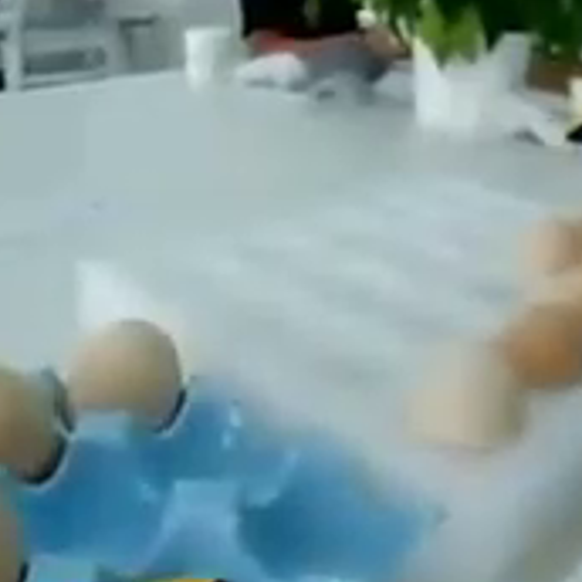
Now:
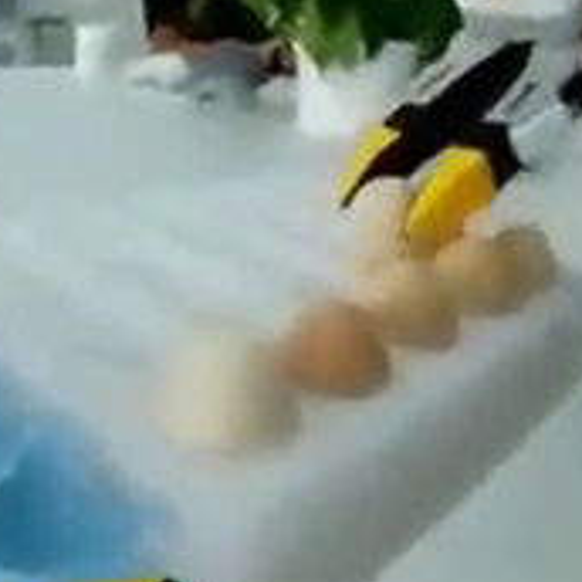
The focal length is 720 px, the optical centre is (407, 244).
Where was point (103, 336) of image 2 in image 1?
[329, 352]
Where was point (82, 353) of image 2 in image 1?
[317, 370]
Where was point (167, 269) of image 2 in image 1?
[362, 281]
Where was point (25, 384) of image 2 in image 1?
[274, 404]
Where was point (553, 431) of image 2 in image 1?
out of view
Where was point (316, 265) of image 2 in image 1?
[493, 267]
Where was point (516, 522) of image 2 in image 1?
out of view
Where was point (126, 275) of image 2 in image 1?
[327, 290]
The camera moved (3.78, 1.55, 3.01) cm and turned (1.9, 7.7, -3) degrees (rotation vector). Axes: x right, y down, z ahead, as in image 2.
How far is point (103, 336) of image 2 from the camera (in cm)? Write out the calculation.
Same point in image 1: (329, 352)
Lens distortion: too large to triangulate
Depth ~ 23.2 cm
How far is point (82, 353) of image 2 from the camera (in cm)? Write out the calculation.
Same point in image 1: (317, 370)
Lens distortion: too large to triangulate
Depth ~ 21.8 cm
